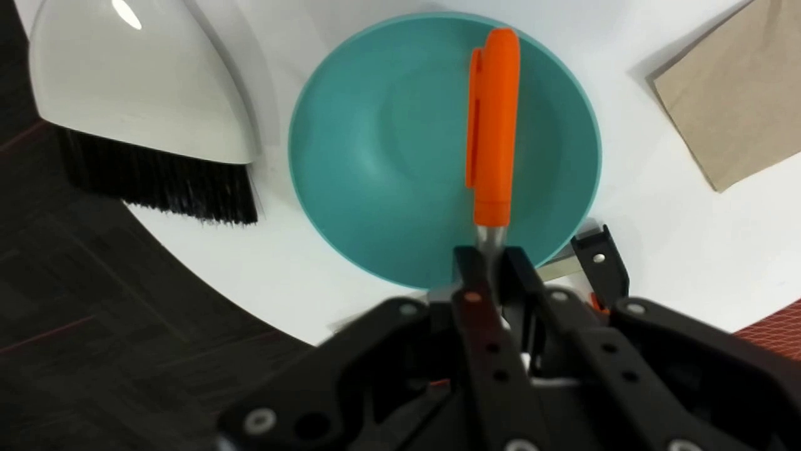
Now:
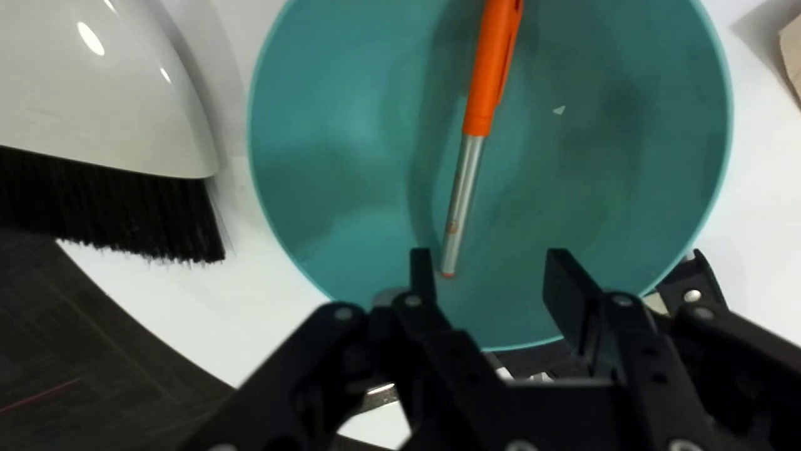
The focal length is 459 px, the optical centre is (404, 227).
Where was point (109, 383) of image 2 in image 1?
[122, 321]
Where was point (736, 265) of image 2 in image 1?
[635, 237]
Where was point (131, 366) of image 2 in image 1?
[142, 306]
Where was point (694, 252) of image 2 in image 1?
[603, 227]
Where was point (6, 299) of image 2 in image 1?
[23, 242]
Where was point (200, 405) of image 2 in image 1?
[206, 342]
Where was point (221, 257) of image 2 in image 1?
[255, 219]
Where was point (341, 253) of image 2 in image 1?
[348, 223]
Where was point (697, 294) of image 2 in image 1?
[602, 257]
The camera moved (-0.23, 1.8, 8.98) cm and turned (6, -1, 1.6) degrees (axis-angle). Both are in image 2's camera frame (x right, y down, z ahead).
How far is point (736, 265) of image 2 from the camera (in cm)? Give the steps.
In image 1: (635, 237)
Lens distortion: small
Corrected for the turn = (635, 237) rotated by (-6, 1, -1.6) degrees = (648, 279)
Disparity in x = 648 - 736 = -88 px
Pixels from centre = 648 - 404 = 244 px
Depth = (focal length * move right - pixels from centre * move ahead) / disparity = (459 * (-0.23) - 244 * 8.98) / (-88) = (-105.57 - 2191.12) / (-88) = -2296.69 / (-88) = 26.1 cm
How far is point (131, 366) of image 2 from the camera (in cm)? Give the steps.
In image 1: (142, 306)
Lens distortion: small
Corrected for the turn = (142, 306) rotated by (-6, 1, -1.6) degrees = (149, 363)
Disparity in x = 149 - 131 = 18 px
Pixels from centre = 149 - 404 = -255 px
Depth = (focal length * move right - pixels from centre * move ahead) / disparity = (459 * (-0.23) - (-255) * 8.98) / 18 = (-105.57 - (-2289.9)) / 18 = 2184.33 / 18 = 121.4 cm
